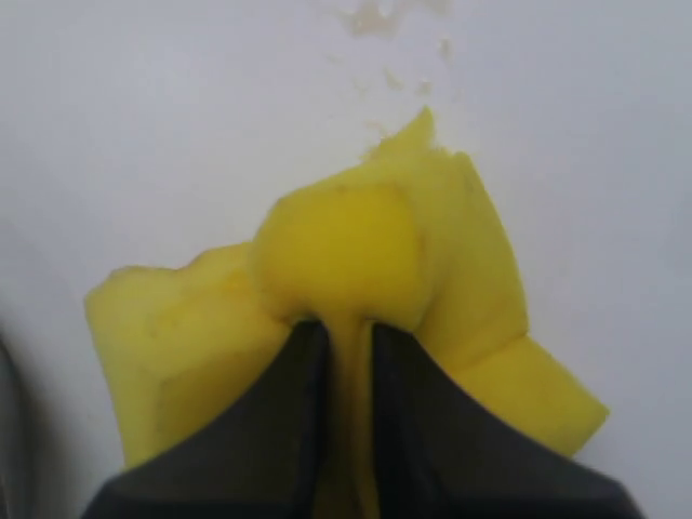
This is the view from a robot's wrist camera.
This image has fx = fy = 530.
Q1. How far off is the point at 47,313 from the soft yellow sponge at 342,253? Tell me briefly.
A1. 134 mm or so.

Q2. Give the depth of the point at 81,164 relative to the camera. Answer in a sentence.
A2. It's roughly 175 mm from the lens.

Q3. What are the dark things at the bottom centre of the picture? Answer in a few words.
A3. The gripper's fingers

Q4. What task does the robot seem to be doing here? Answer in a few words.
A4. Wiping a surface clean

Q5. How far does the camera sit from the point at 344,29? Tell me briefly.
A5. Roughly 149 mm from the viewpoint.

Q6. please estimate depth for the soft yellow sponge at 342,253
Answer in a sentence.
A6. That's 107 mm.

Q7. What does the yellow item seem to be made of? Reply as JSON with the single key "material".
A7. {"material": "soft cloth or sponge-like fabric"}

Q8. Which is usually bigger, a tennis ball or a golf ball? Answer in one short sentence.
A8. A tennis ball is bigger than a golf ball.

